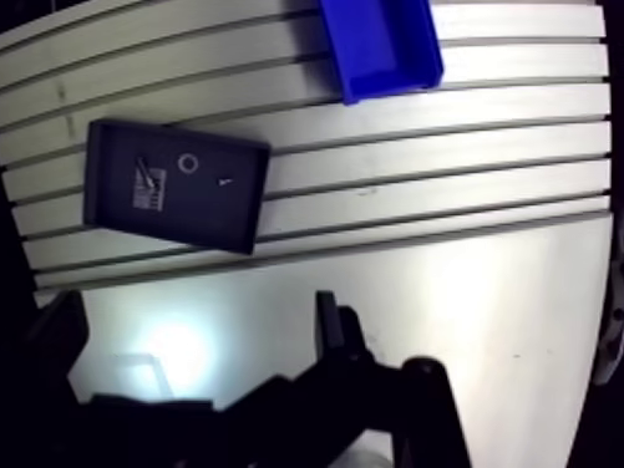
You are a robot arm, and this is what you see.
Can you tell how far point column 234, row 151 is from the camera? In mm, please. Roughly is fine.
524 mm.
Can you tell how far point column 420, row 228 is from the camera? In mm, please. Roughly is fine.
565 mm.
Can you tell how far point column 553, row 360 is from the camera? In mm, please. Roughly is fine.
620 mm.
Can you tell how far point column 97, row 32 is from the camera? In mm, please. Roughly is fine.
475 mm.
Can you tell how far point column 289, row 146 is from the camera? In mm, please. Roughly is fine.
528 mm.
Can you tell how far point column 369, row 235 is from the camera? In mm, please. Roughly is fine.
567 mm.
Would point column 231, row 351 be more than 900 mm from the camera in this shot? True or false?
False.
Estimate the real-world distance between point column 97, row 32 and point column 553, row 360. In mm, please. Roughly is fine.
746 mm.
